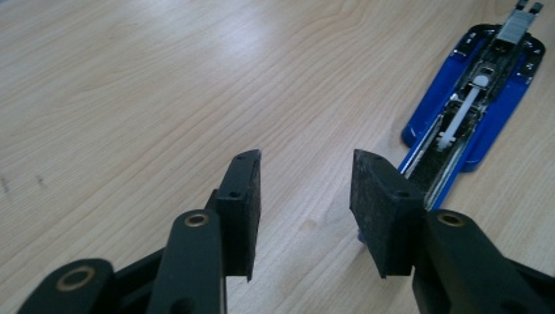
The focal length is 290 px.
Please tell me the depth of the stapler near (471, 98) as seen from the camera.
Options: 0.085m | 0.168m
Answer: 0.168m
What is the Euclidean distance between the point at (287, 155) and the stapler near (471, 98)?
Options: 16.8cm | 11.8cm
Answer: 11.8cm
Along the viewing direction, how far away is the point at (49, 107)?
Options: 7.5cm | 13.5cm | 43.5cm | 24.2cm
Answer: 24.2cm
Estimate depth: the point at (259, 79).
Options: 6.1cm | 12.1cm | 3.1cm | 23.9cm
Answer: 23.9cm
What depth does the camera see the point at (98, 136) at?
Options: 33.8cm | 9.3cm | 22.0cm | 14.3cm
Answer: 22.0cm
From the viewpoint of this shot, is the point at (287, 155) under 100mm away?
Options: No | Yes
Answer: No
